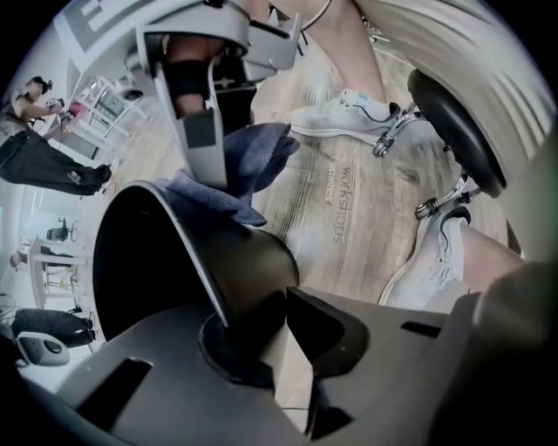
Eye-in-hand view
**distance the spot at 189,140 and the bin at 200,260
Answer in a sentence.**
As the crow flies, the spot at 189,140 to the bin at 200,260 is 7.6 cm.

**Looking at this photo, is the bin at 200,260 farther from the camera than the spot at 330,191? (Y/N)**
N

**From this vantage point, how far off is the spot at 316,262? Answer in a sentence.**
The estimated depth of the spot at 316,262 from the camera is 28.1 cm.

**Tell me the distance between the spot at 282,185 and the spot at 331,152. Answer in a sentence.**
The distance separating the spot at 282,185 and the spot at 331,152 is roughly 16.9 cm.

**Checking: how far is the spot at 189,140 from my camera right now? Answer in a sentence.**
Measured from the camera, the spot at 189,140 is 6.7 cm away.

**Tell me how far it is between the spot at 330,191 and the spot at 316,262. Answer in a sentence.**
Between the spot at 330,191 and the spot at 316,262, the distance is 17.4 cm.

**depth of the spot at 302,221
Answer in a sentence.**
The camera sees the spot at 302,221 at a depth of 30.3 cm.

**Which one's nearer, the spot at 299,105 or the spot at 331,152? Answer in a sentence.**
Comparing the spot at 299,105 with the spot at 331,152, the nearer to the camera is the spot at 331,152.

